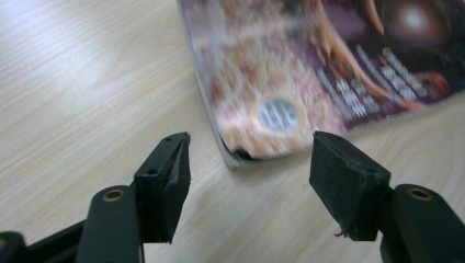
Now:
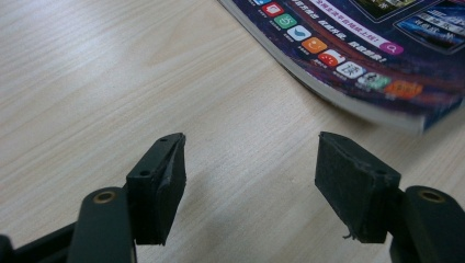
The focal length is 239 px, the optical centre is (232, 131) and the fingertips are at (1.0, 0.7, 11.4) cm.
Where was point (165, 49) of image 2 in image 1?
[110, 72]
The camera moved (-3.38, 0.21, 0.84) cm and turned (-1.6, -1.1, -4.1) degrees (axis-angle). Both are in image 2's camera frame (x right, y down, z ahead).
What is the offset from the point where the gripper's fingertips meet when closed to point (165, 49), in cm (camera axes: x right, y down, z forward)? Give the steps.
In image 1: (110, 72)
Lens distortion: small
With the camera's turn undone = (110, 72) rotated by (1.6, 1.1, 4.1) degrees = (120, 57)
Disparity in x = 120 - 165 = -45 px
Pixels from centre = 120 - 232 = -112 px
Depth = (focal length · move right - pixels from centre · move ahead) / disparity = (239 · (-3.38) - (-112) · 0.84) / (-45) = (-807.82 - (-94.08)) / (-45) = -713.74 / (-45) = 15.9 cm
Right of the camera = (x - centre x) · depth / focal length = (165 - 232) · 15.9 / 239 = -4.5 cm
Down from the camera = (y - centre y) · depth / focal length = (49 - 131) · 15.9 / 239 = -5.5 cm
From the fingertips = (right, down, depth) - fingertips = (-4.5, -5.5, 15.9) - (1.0, 0.7, 11.4) = (-5.5, -6.2, 4.5) cm
Between the fingers? no
